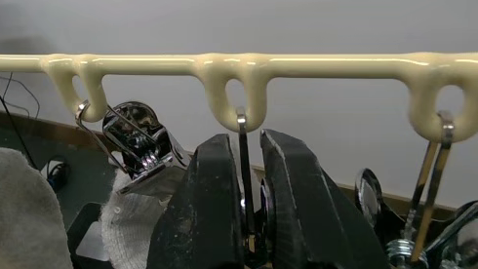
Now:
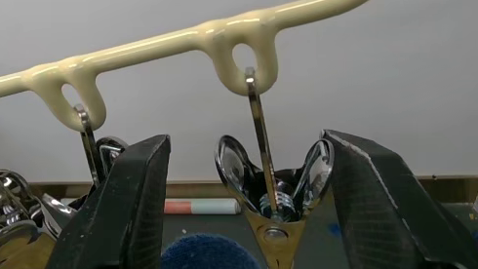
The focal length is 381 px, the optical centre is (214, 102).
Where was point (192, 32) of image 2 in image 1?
moved
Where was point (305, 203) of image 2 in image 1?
moved
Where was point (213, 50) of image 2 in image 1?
moved
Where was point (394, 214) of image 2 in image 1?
on the gripper
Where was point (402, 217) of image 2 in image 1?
on the gripper
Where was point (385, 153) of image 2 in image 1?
on the gripper
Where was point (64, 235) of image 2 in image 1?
on the gripper
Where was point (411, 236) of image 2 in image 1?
on the gripper
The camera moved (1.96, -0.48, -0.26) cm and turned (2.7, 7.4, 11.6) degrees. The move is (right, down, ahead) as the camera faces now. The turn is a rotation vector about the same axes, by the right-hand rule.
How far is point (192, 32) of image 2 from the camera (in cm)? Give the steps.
Match in image 1: it moved, so can't triangulate
Depth by eye ≈ 10.7 cm
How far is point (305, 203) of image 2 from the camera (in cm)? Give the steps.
Match in image 1: it moved, so can't triangulate
Depth by eye ≈ 10.2 cm
